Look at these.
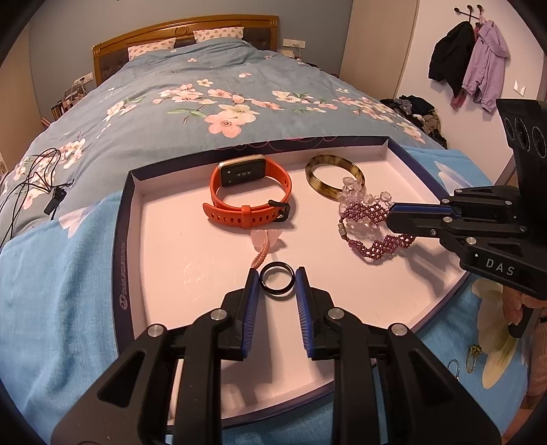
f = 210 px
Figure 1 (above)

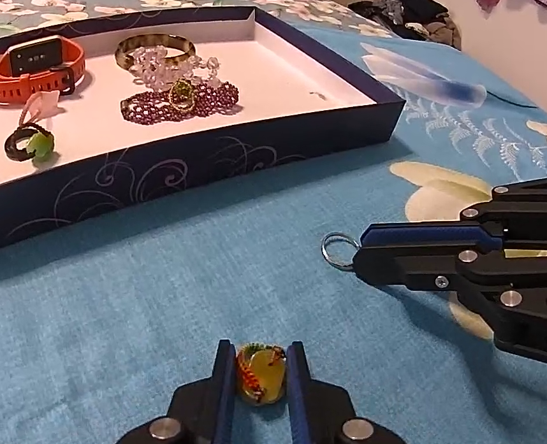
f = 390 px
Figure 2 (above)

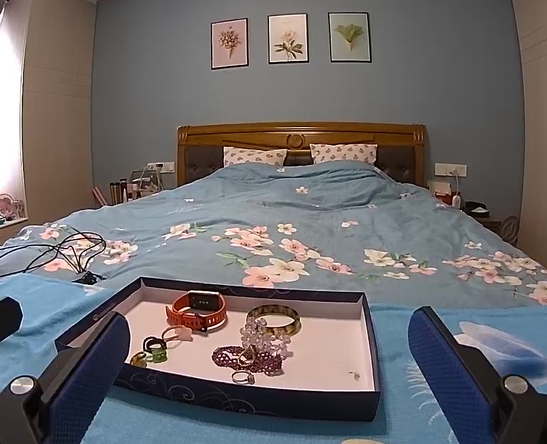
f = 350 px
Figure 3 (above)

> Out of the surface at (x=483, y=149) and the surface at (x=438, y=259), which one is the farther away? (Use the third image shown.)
The surface at (x=483, y=149).
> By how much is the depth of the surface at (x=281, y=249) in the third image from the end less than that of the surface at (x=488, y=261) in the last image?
64.9 cm.
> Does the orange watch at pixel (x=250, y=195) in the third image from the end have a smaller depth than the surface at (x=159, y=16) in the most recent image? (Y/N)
Y.
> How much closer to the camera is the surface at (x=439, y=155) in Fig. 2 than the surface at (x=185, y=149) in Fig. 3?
224.4 cm.
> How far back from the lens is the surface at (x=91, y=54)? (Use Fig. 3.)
253.7 cm.
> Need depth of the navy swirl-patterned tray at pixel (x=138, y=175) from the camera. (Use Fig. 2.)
15.5 cm.
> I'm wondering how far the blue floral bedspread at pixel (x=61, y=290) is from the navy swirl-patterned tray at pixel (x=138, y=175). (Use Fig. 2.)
5.6 cm.
